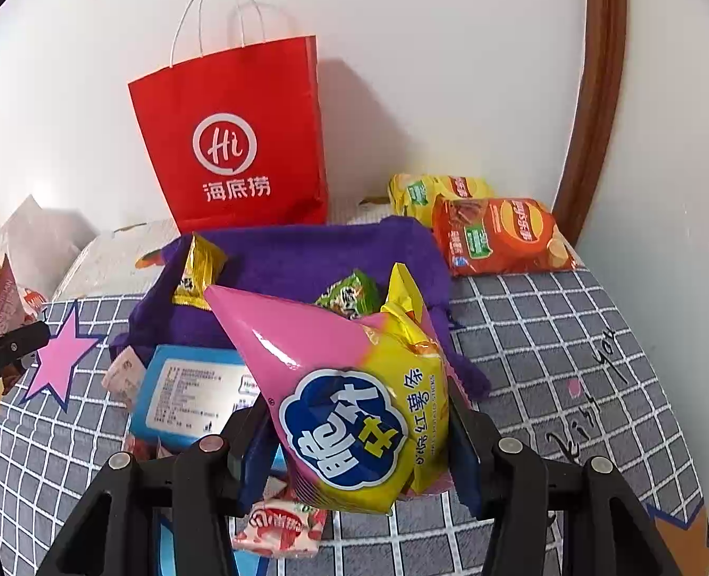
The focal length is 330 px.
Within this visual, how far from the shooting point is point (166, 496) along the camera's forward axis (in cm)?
6.0

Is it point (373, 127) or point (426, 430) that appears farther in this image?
point (373, 127)

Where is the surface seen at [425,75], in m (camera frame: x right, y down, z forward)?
(0.104, -0.321, 0.406)

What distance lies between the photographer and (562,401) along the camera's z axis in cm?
25.0

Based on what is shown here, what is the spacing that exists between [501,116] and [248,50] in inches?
15.82

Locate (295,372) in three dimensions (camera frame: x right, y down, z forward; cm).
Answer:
(-1.5, 2.1, 8.0)

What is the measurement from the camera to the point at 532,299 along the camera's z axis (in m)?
0.348

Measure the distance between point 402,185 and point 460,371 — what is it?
295mm

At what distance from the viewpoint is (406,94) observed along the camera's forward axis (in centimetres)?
42.7

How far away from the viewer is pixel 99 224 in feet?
1.690

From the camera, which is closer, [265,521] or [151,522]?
[151,522]

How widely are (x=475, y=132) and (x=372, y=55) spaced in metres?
0.210

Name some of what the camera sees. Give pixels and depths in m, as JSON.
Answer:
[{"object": "checked cloth", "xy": [539, 341], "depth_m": 0.304}, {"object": "red paper bag", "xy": [239, 140], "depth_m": 0.340}]

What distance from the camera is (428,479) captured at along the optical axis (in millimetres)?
85

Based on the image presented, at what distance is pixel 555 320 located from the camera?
12.80 inches

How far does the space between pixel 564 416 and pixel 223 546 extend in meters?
0.302

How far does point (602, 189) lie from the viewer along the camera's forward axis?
0.454 metres
